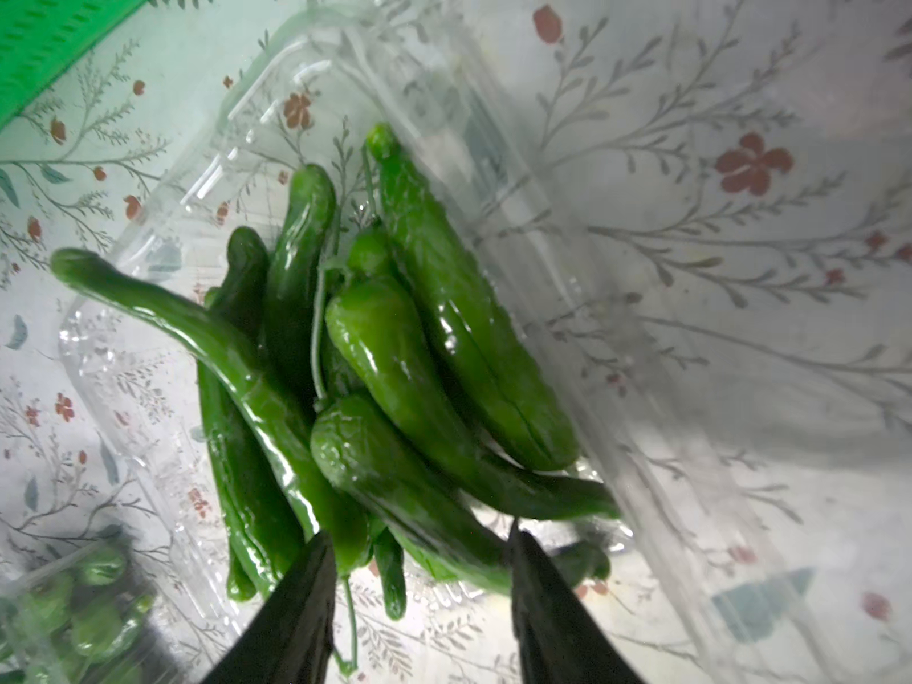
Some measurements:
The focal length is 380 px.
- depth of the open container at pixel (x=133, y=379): 198 millimeters
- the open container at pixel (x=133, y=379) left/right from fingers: Left 152 millimeters
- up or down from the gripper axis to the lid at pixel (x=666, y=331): Up
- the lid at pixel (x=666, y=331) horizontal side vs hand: Right
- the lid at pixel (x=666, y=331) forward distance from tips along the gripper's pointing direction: 39 millimeters
